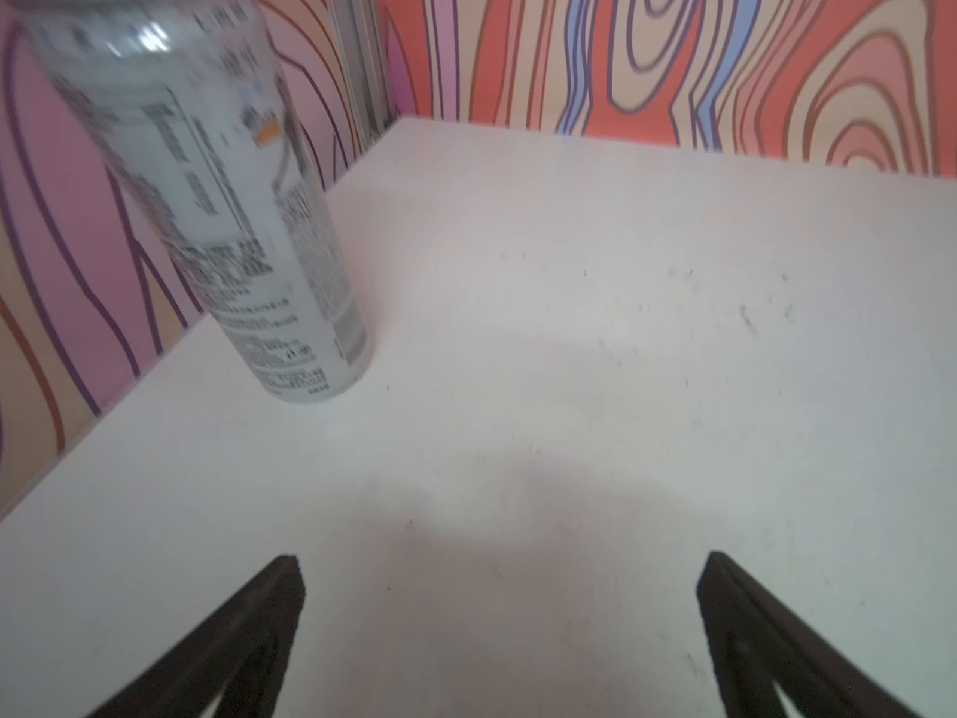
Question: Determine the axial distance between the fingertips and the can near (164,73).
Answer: 56 millimeters

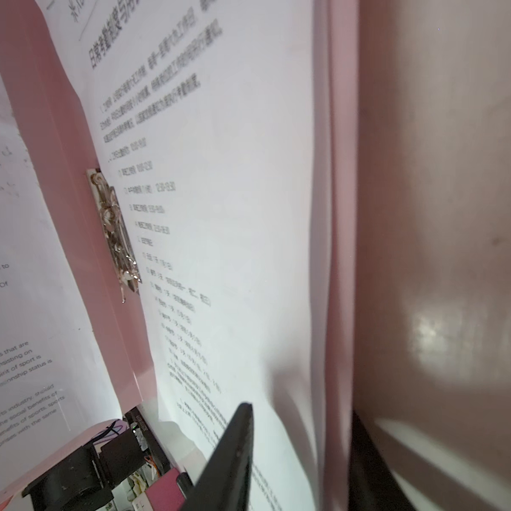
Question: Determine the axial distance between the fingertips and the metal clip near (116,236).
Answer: 159 millimeters

